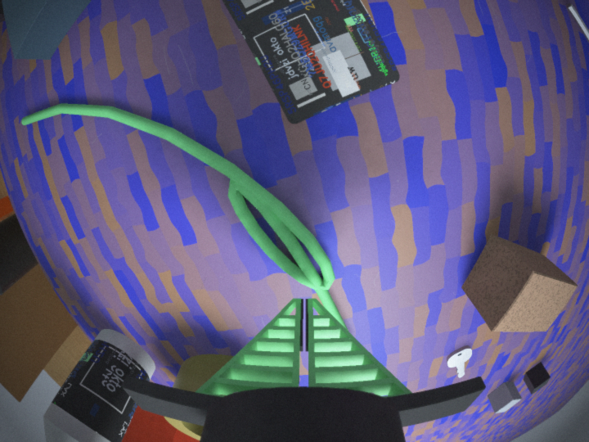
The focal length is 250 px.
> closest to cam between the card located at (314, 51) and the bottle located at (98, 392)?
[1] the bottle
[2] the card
2
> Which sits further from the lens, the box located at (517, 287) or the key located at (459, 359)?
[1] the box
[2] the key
2
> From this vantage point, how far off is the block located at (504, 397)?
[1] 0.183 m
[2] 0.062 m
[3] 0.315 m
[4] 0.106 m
1
